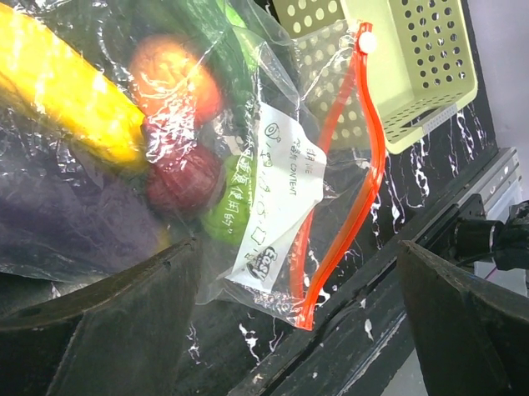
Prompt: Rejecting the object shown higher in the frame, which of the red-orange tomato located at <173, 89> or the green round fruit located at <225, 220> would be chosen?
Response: the green round fruit

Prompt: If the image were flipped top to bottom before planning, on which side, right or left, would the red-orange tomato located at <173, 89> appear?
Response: left

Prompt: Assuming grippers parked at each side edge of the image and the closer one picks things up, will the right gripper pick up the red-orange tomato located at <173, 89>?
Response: no

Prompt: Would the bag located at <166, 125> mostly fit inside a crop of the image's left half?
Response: yes

